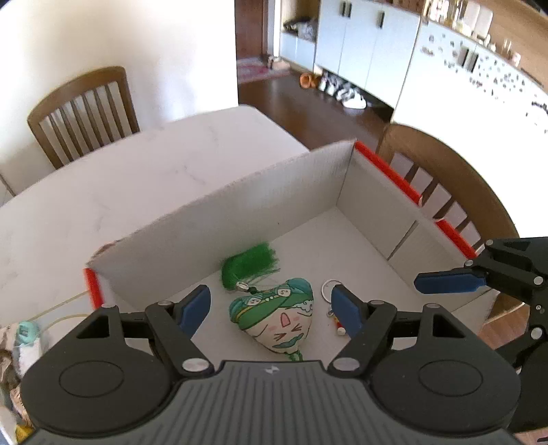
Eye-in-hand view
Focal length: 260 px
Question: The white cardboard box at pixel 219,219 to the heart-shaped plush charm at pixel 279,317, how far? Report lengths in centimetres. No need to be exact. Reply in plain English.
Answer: A straight line from the white cardboard box at pixel 219,219 to the heart-shaped plush charm at pixel 279,317 would be 10 centimetres long.

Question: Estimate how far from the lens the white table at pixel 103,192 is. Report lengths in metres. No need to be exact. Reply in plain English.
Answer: From the viewpoint of this photo, the white table at pixel 103,192 is 0.34 metres away.

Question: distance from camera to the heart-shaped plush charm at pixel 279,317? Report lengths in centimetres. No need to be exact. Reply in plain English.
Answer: The distance between the lens and the heart-shaped plush charm at pixel 279,317 is 21 centimetres.

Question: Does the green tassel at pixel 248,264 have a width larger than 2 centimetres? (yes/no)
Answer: Yes.

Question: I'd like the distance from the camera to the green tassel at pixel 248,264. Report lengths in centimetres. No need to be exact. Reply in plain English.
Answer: The range from the camera to the green tassel at pixel 248,264 is 26 centimetres.

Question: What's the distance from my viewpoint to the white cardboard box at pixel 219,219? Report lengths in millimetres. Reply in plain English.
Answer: The range from the camera to the white cardboard box at pixel 219,219 is 217 millimetres.

